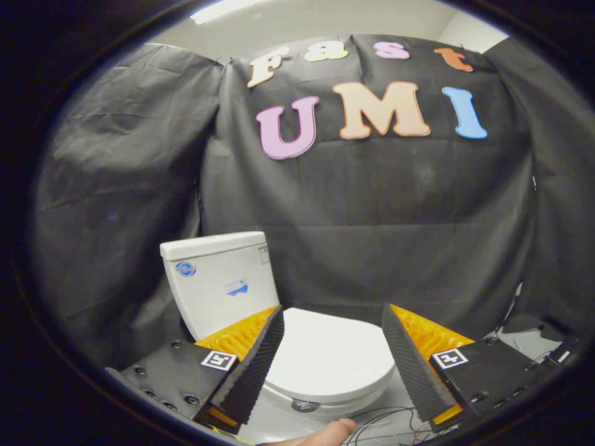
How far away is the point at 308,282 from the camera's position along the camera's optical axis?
81.3cm

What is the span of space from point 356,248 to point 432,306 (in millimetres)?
430

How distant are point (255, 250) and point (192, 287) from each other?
0.25m

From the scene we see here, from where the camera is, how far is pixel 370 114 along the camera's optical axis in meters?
0.62

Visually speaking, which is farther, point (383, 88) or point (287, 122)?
point (287, 122)

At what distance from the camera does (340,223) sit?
2.469 feet

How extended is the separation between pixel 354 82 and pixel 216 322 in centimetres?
108.8

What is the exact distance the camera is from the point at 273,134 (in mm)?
812

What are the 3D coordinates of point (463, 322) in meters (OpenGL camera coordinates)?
(0.678, -0.493, -0.543)

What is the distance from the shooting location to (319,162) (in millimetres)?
756

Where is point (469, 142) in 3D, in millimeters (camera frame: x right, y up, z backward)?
(631, 379, -508)

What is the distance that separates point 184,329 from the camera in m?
0.57

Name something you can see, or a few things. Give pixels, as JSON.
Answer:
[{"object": "toilet lid", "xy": [324, 356]}]

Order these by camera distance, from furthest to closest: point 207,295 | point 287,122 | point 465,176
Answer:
point 287,122, point 465,176, point 207,295

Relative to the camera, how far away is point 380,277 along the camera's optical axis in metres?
0.70

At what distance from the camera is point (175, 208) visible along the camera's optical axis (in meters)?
0.80

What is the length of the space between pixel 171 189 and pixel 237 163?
0.34 metres

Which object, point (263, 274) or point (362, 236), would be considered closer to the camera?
point (263, 274)
